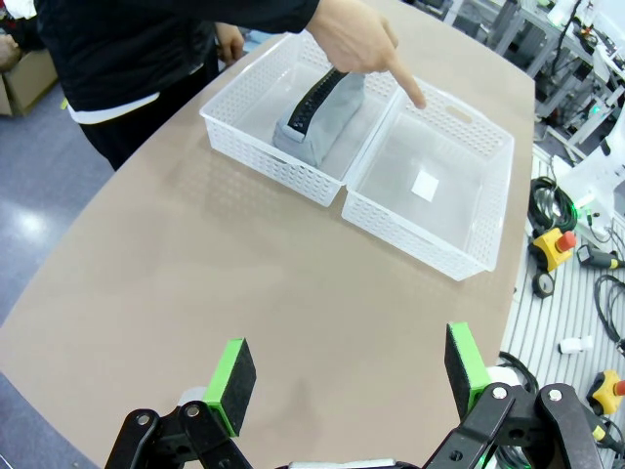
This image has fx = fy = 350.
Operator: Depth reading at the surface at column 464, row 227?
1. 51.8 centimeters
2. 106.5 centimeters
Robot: 1.
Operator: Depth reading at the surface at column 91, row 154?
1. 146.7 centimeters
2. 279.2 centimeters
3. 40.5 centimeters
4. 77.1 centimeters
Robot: 1.
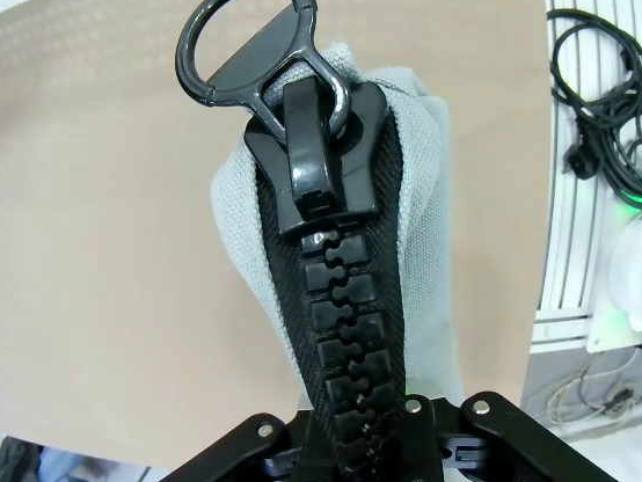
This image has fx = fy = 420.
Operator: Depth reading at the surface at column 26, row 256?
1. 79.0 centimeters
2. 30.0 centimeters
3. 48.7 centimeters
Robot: 2.
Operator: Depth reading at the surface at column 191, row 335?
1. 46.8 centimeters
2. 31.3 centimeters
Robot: 2.
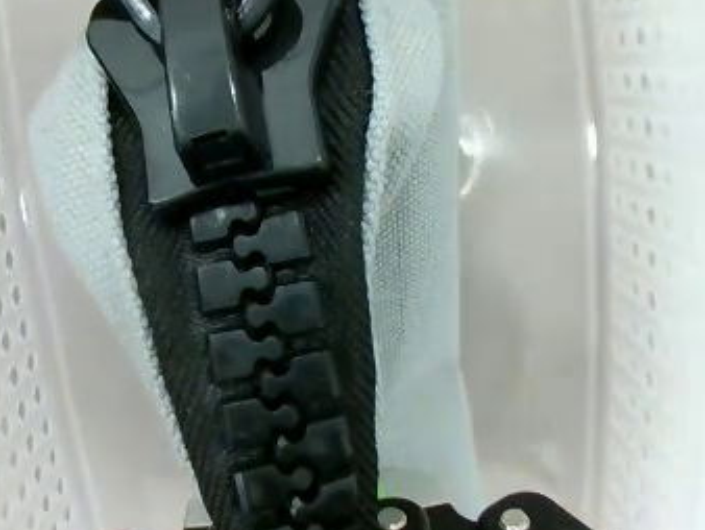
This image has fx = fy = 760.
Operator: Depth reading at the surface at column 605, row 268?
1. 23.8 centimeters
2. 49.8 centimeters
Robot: 1.
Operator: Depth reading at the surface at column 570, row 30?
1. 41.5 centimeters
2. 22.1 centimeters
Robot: 2.
